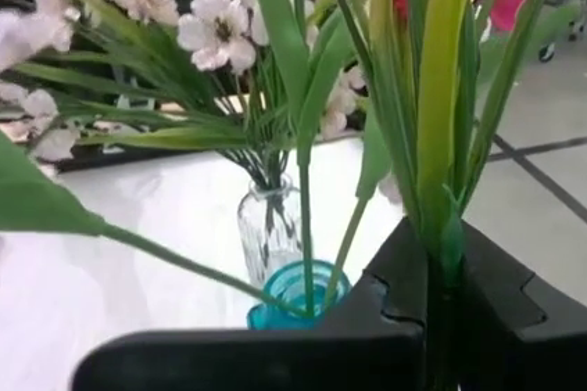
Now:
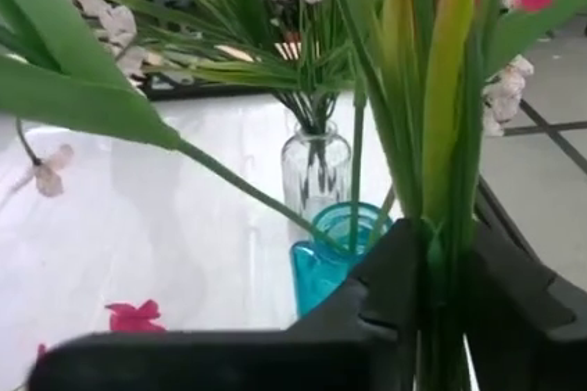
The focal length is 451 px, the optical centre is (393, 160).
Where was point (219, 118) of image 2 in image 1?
[177, 178]
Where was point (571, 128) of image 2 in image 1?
[535, 151]
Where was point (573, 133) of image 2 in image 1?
[539, 156]
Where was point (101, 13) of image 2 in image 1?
[19, 97]
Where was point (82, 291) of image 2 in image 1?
[23, 386]
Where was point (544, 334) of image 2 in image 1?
on the gripper
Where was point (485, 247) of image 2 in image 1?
on the gripper
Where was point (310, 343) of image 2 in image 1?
on the gripper
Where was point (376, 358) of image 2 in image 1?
on the gripper
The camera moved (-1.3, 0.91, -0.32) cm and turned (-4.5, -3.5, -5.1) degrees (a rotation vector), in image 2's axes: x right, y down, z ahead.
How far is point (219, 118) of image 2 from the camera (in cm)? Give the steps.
In image 1: (177, 178)
Lens distortion: small
With the camera's turn undone = (177, 178) rotated by (4.5, 3.5, 5.1) degrees = (210, 125)
Disparity in x = 210 - 219 = -9 px, too small to triangulate
Estimated depth ≈ 55.5 cm
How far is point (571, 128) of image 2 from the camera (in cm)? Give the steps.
In image 1: (535, 151)
Lens distortion: small
With the camera's turn undone = (535, 151) rotated by (4.5, 3.5, 5.1) degrees = (568, 129)
Disparity in x = 568 - 571 = -3 px, too small to triangulate
Estimated depth ≈ 224.8 cm
